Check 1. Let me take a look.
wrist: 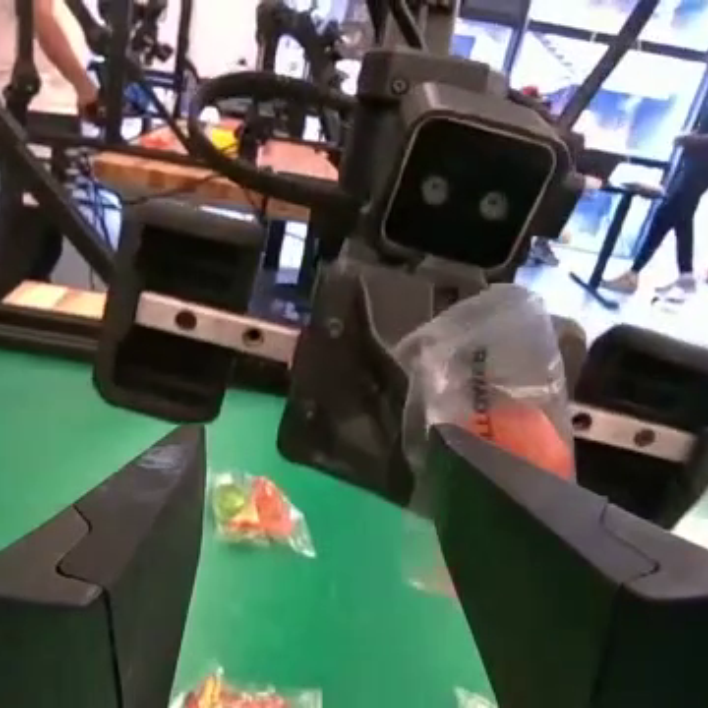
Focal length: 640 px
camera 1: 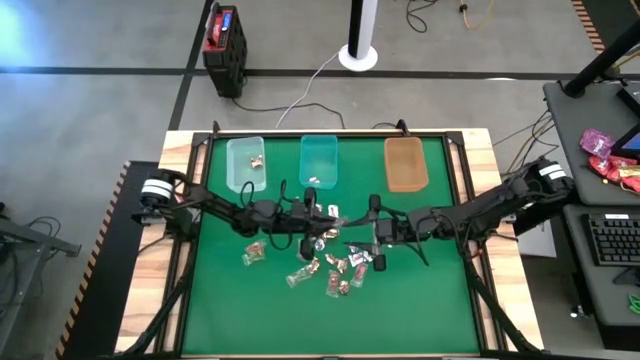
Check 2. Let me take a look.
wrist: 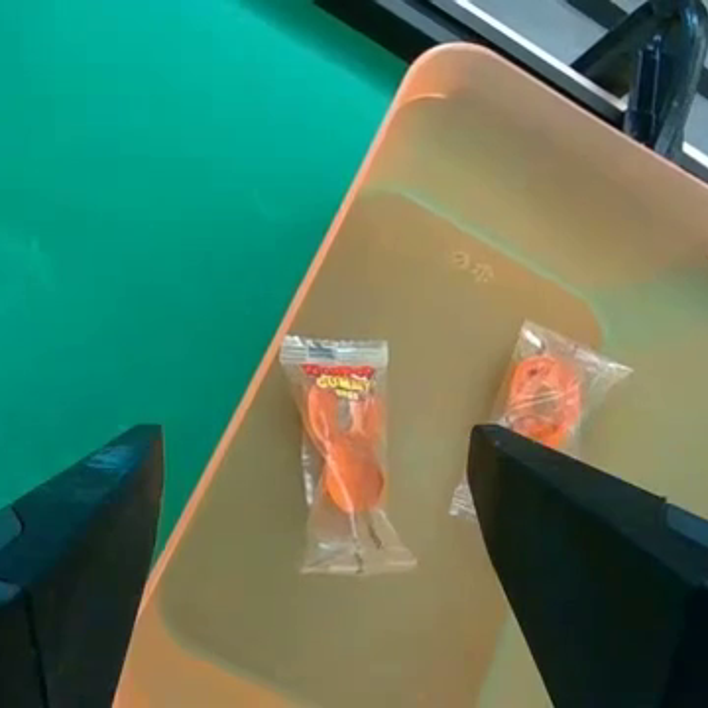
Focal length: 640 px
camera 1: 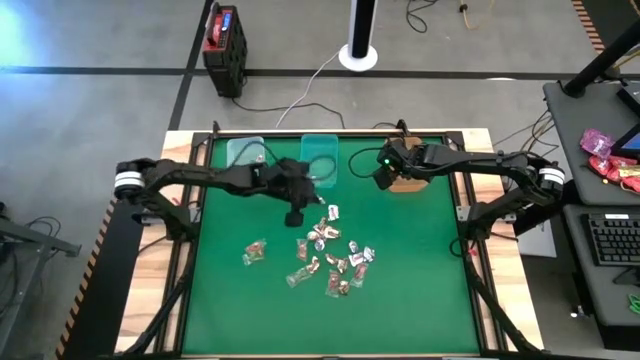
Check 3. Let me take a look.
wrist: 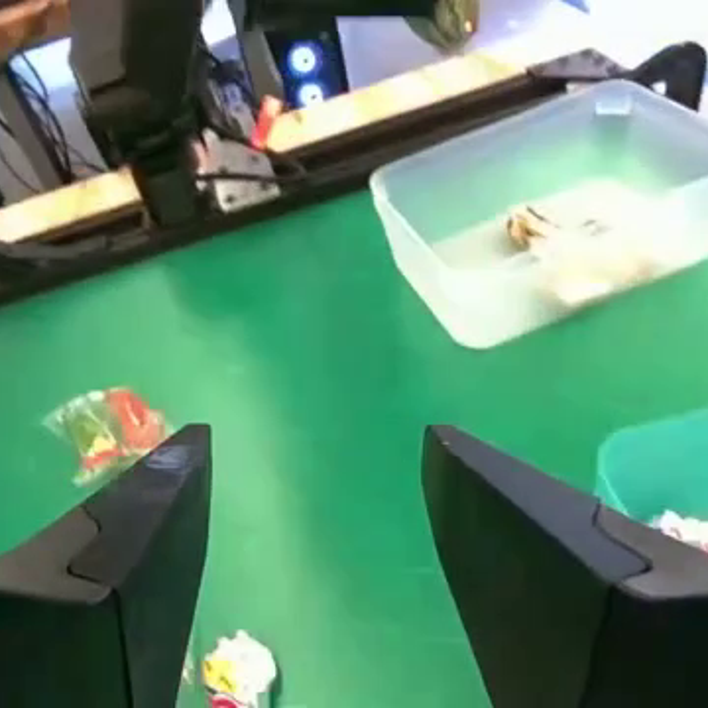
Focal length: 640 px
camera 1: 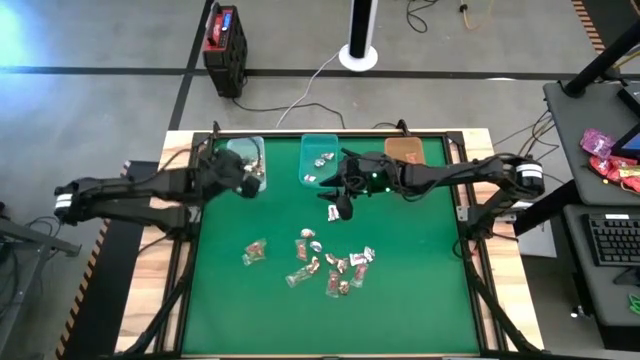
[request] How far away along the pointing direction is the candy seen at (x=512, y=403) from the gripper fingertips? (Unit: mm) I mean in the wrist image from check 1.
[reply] 12 millimetres.
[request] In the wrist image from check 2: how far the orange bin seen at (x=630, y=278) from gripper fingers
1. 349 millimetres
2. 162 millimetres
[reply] 2. 162 millimetres
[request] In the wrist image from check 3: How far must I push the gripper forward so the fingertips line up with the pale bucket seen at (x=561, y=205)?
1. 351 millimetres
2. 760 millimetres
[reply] 1. 351 millimetres
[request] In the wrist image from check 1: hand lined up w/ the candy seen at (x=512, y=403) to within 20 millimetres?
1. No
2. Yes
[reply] 1. No
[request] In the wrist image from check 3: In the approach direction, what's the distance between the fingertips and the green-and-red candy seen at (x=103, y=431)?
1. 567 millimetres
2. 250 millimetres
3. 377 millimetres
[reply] 2. 250 millimetres
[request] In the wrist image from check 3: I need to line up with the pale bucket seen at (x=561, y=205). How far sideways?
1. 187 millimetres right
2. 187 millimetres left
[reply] 1. 187 millimetres right
